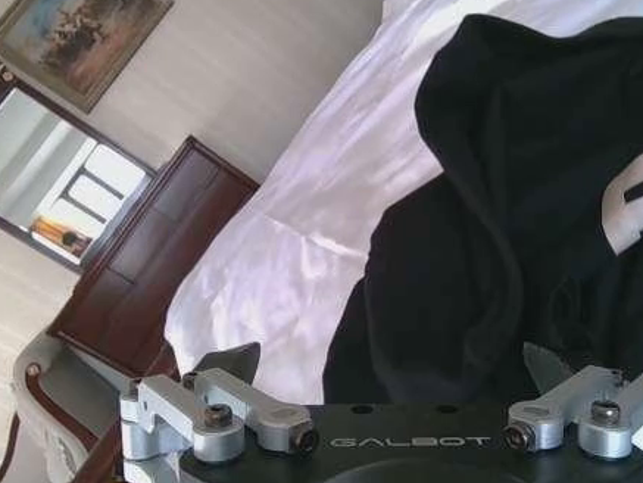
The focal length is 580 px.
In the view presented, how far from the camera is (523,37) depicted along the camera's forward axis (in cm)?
28.2

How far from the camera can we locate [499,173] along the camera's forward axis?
27.1cm

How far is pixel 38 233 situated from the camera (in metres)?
3.124

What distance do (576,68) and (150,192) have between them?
2.765 meters

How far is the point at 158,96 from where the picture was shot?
3.267 metres

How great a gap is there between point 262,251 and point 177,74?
264.7 centimetres

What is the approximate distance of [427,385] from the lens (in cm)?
24.3

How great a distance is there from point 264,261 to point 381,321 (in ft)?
2.031

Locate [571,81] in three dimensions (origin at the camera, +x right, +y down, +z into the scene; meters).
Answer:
(0.122, -0.078, 0.273)

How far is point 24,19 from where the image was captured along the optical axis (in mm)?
3062

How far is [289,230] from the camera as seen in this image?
856mm

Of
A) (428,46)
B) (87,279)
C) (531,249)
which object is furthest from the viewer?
(87,279)

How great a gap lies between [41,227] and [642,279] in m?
3.307

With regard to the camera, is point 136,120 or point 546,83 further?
point 136,120

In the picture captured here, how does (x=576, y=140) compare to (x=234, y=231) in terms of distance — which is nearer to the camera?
(x=576, y=140)

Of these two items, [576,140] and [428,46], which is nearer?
[576,140]

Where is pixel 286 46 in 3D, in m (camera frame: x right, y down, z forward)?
(-0.208, -1.161, 3.429)

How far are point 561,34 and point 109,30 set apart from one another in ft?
10.322

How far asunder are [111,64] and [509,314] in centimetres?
334.8

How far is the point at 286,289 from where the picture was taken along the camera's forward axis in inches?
28.93

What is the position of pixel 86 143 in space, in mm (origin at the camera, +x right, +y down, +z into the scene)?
(-1250, -524, 3155)

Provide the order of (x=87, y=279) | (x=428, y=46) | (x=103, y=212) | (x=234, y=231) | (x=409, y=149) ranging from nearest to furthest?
1. (x=409, y=149)
2. (x=428, y=46)
3. (x=234, y=231)
4. (x=87, y=279)
5. (x=103, y=212)

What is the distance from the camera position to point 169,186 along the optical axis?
2.884 metres
